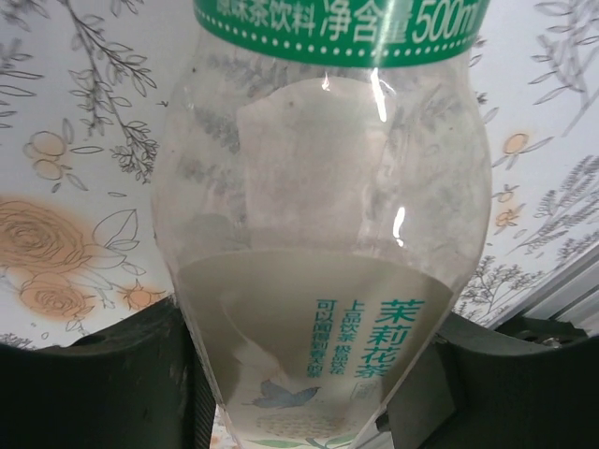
the point at <149, 344> camera range (meters)	0.07
the point at <223, 397> depth (from camera) (meters)	0.10
range to the point at <272, 342> (meters)	0.07
true distance the point at <183, 325> to the point at <149, 344> (meters)	0.02
d(the point at <388, 263>, the point at <272, 342>) (meters)	0.03
